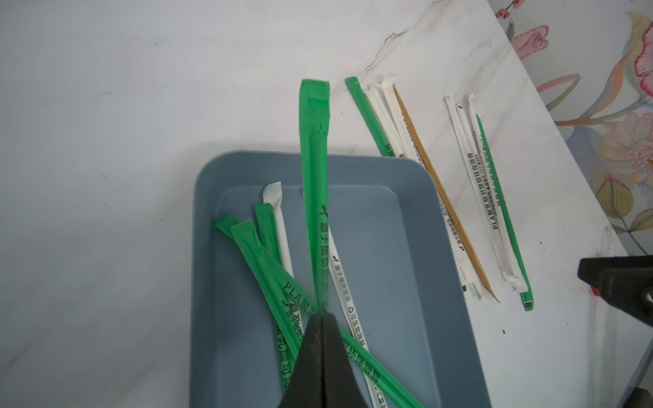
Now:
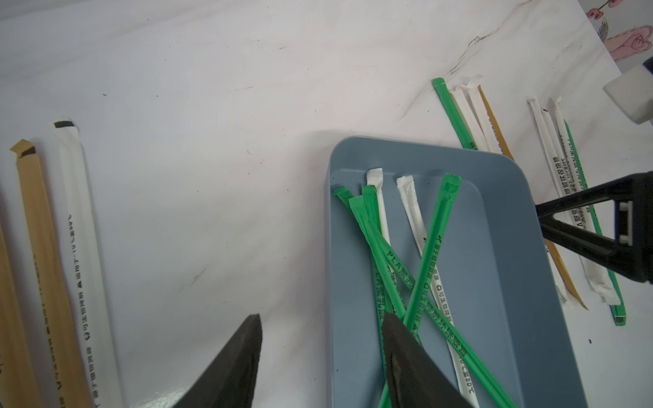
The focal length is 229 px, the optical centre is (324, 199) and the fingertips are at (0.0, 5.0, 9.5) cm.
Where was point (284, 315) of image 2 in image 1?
[152, 382]
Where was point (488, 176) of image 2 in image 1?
[401, 181]
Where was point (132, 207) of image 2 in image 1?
out of view
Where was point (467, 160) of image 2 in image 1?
[375, 167]
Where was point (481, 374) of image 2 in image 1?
[397, 396]
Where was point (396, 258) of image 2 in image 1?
[297, 289]
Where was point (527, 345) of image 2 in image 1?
[443, 353]
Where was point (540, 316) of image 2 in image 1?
[452, 322]
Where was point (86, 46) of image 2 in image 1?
out of view
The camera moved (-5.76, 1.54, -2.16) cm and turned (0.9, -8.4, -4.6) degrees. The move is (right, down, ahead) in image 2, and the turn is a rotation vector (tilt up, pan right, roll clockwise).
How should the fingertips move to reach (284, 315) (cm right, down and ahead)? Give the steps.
Match in image 1: (152, 382)
Lens distortion: small
With the camera's turn undone = (152, 382) rotated by (-0.9, 8.4, 4.6) degrees = (185, 358)
Shift in x = 185 − 284 = -99 px
Pixels from centre = 185 − 324 = -139 px
Depth = (focal length × move right − pixels from centre × move ahead) ÷ shift = (229 × (-5.76) − (-139) × (-2.16)) ÷ (-99) = (-1319.04 − 300.24) ÷ (-99) = -1619.28 ÷ (-99) = 16.4 cm
Right of the camera ≈ -2.8 cm
Down from the camera ≈ 7.8 cm
From the fingertips = (right, down, depth) − fingertips = (-2.8, 7.8, 16.4) − (0.0, 5.0, 9.5) = (-2.8, 2.8, 6.9) cm
Is that point where the fingertips would close? no
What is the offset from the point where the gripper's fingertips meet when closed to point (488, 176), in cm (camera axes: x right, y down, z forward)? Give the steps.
Match in image 1: (401, 181)
Lens distortion: small
With the camera's turn undone = (401, 181) rotated by (-0.9, 8.4, 4.6) degrees = (442, 192)
Shift in x = 442 − 488 = -46 px
Pixels from centre = 442 − 324 = 118 px
Depth = (focal length × move right − pixels from centre × move ahead) ÷ shift = (229 × (-5.76) − 118 × (-2.16)) ÷ (-46) = (-1319.04 − (-254.88)) ÷ (-46) = -1064.16 ÷ (-46) = 23.1 cm
Right of the camera ≈ 16.7 cm
Down from the camera ≈ -2.1 cm
From the fingertips = (right, down, depth) − fingertips = (16.7, -2.1, 23.1) − (0.0, 5.0, 9.5) = (16.7, -7.1, 13.6) cm
Is that point where the fingertips would close? no
